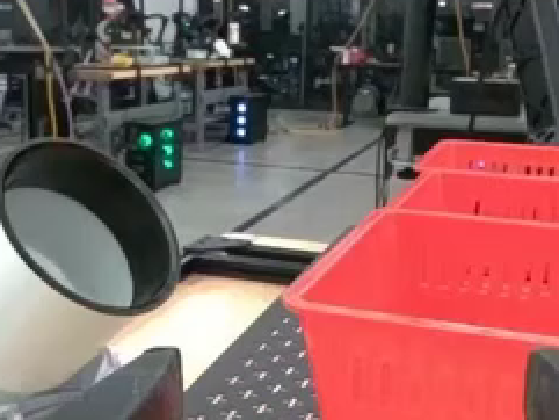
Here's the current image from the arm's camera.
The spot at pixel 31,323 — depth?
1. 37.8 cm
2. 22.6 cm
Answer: 1
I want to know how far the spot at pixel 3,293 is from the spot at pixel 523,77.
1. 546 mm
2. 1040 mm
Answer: 1
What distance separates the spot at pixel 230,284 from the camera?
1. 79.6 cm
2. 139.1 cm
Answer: 1
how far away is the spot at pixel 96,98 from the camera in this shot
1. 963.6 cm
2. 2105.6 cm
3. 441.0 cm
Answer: 3
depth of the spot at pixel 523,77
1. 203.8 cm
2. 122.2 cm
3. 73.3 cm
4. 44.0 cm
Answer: 3
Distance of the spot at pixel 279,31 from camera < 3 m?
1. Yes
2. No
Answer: 2
